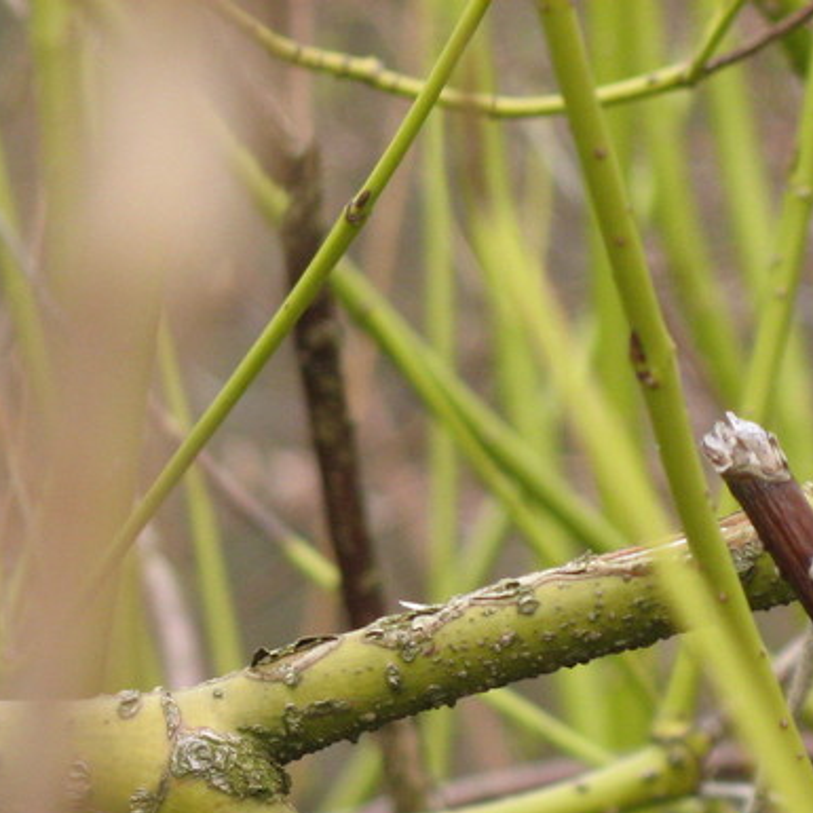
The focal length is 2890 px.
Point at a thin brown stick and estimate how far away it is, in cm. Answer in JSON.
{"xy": [341, 450], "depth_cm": 69.8}
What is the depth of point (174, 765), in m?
0.443
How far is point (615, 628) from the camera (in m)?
0.448
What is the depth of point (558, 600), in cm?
44.9
